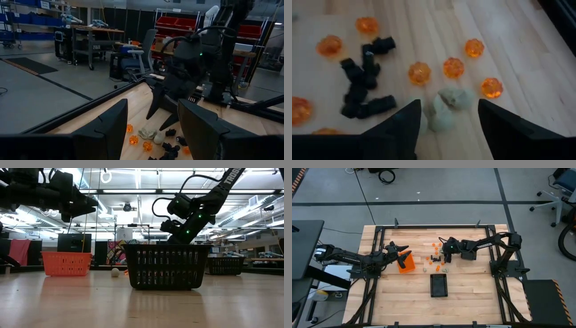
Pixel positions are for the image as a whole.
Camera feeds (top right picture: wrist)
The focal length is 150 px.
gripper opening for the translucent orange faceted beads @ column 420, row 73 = 0.9 inches
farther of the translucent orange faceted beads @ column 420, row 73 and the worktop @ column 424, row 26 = The worktop
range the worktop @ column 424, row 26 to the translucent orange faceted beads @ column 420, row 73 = 2.8 inches
